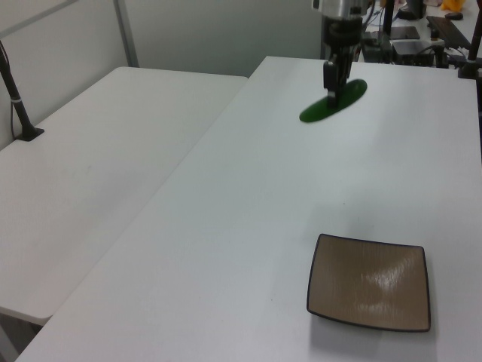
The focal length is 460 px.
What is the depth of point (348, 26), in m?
0.89
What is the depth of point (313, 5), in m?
0.97
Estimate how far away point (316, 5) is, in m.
0.95
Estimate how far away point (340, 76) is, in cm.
94.2
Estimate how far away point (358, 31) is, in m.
0.91
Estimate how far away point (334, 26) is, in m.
0.90
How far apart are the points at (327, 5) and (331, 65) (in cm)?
11.4
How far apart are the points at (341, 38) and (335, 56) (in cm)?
3.8
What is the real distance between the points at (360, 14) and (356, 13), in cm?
1.0
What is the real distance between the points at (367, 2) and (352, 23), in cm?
4.6
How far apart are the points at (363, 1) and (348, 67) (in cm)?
14.0
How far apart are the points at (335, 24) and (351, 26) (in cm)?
3.1
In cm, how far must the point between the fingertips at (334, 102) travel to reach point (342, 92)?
3.0
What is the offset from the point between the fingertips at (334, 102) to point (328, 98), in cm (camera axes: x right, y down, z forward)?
-1.9, -0.4, -3.3
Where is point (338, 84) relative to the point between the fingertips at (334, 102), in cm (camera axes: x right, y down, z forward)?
-0.3, -2.8, -5.2
